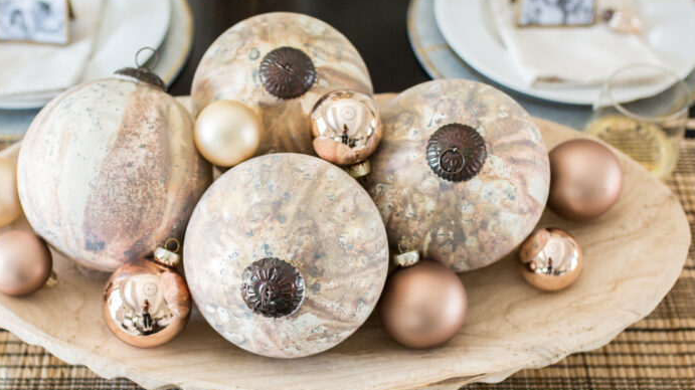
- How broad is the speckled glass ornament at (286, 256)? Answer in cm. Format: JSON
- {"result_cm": 15.1}
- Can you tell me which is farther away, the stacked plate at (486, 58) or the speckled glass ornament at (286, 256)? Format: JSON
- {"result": "stacked plate"}
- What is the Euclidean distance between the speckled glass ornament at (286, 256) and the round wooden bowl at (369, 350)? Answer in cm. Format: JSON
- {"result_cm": 12.1}
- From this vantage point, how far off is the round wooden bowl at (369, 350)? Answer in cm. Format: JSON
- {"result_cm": 89.5}
